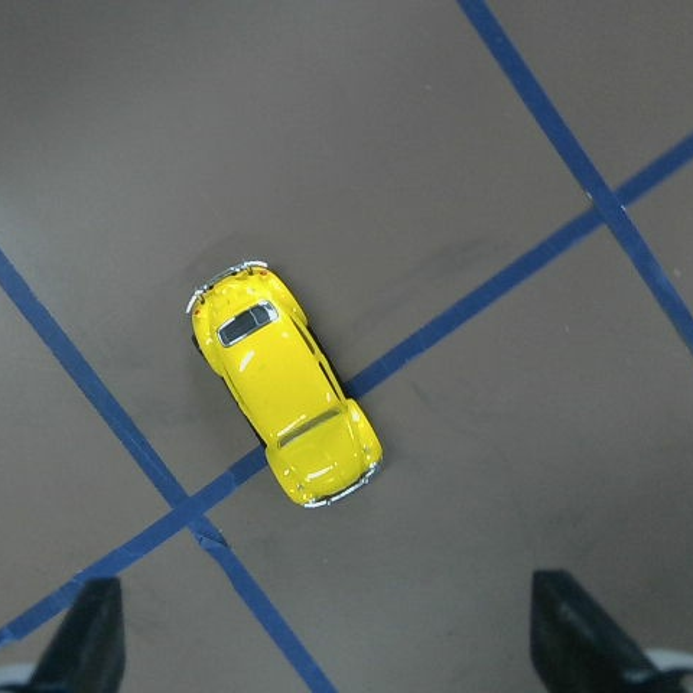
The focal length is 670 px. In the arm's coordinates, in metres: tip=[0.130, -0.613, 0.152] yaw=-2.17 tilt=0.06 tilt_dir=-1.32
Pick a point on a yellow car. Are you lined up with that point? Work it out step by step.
Yellow car: pixel (251, 332)
Spot straight below the gripper: (290, 469)
Offset right in the image ≈ -0.015 m
Offset up in the image ≈ 0.060 m
Image right, in the arm's axes = (cos(yaw), sin(yaw)) = (cos(-2.17), sin(-2.17)) = (-0.564, -0.826)
Image up, in the arm's axes = (-sin(yaw), cos(yaw)) = (0.826, -0.564)
Move = offset right × image right + offset up × image up = -0.015 × (-0.564, -0.826) + 0.060 × (0.826, -0.564) = (0.058, -0.021) m
Goal = tip + move = (0.130, -0.613) + (0.058, -0.021) = (0.188, -0.634) m
Distance to move = √(0.058² + (-0.021)²) = 0.062 m
Lined up (within 0.02 m)? 0.062 ≥ 0.02, so no
